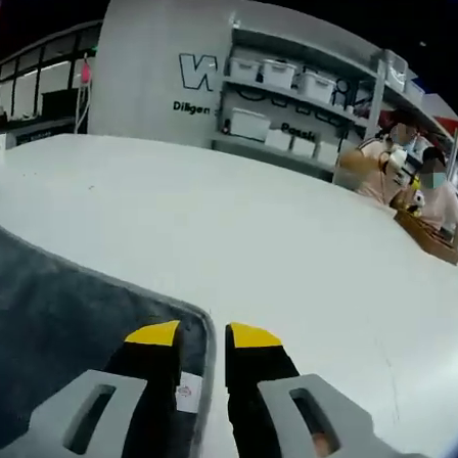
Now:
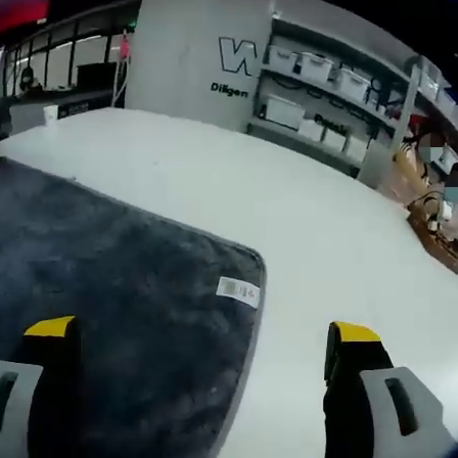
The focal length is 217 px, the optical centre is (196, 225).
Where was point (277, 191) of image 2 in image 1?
[239, 209]
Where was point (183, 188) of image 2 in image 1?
[112, 219]
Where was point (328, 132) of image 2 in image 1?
[296, 140]
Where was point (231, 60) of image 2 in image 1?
[192, 77]
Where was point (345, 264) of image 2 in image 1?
[338, 296]
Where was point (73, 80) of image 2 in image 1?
[38, 108]
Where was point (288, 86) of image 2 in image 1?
[252, 98]
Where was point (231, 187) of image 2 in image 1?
[177, 211]
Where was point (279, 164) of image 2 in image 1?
[243, 176]
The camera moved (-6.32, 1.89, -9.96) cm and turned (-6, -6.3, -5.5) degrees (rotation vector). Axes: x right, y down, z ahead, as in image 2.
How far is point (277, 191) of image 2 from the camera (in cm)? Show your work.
Match in image 1: (239, 209)
Lens distortion: too large to triangulate
Depth by eye ≈ 48.9 cm
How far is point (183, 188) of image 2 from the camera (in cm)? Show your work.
Match in image 1: (112, 219)
Lens distortion: too large to triangulate
Depth by eye ≈ 41.7 cm
